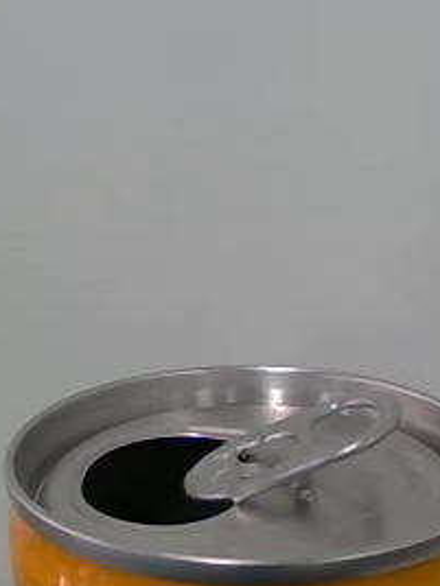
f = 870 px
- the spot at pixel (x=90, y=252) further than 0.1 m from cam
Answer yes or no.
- Yes
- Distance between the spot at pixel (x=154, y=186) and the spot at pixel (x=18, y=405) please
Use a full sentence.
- As the crow flies, the spot at pixel (x=154, y=186) to the spot at pixel (x=18, y=405) is 0.098 m.
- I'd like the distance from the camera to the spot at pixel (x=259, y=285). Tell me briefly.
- The spot at pixel (x=259, y=285) sits 0.253 m from the camera.
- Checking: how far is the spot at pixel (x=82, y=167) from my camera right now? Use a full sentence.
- The spot at pixel (x=82, y=167) appears at a camera distance of 0.253 m.
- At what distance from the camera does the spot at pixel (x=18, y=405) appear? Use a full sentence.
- The spot at pixel (x=18, y=405) appears at a camera distance of 0.297 m.
